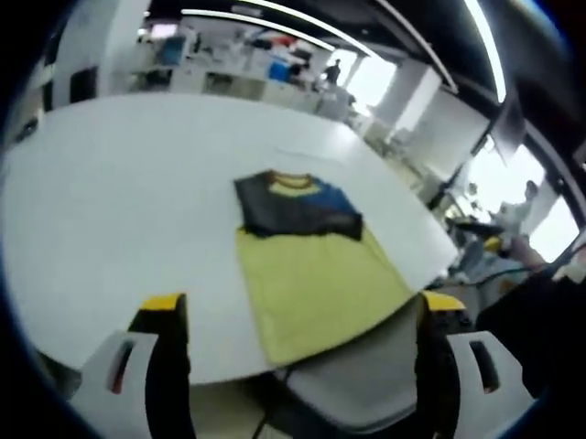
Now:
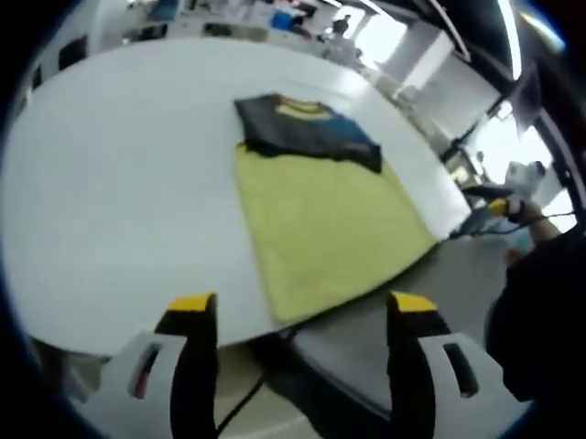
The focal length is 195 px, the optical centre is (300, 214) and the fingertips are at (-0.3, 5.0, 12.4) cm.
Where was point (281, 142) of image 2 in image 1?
[274, 224]
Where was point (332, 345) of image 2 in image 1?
[322, 384]
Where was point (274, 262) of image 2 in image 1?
[268, 320]
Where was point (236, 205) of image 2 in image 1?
[238, 281]
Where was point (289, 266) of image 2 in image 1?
[282, 324]
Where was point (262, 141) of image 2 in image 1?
[258, 226]
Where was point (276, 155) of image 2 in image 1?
[270, 236]
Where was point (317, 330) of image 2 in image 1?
[307, 373]
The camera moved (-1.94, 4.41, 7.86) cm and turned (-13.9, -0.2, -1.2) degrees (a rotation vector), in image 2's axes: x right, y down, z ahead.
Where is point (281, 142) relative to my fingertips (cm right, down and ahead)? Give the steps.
Match in image 1: (274, 224)
Lens distortion: too large to triangulate
Estimated depth ~ 30.7 cm
Right of the camera ~ -3.1 cm
Down from the camera ~ -12.0 cm
Offset = (right, down, depth) - fingertips = (-3.1, -12.0, 30.7) - (-0.3, 5.0, 12.4) = (-2.8, -17.0, 18.3) cm
Is that point where the fingertips would close? no
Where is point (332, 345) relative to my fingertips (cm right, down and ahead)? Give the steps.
Match in image 1: (322, 384)
Lens distortion: too large to triangulate
Estimated depth ~ 17.8 cm
Right of the camera ~ 3.6 cm
Down from the camera ~ 14.5 cm
Offset = (right, down, depth) - fingertips = (3.6, 14.5, 17.8) - (-0.3, 5.0, 12.4) = (3.9, 9.5, 5.4) cm
Is that point where the fingertips would close? no
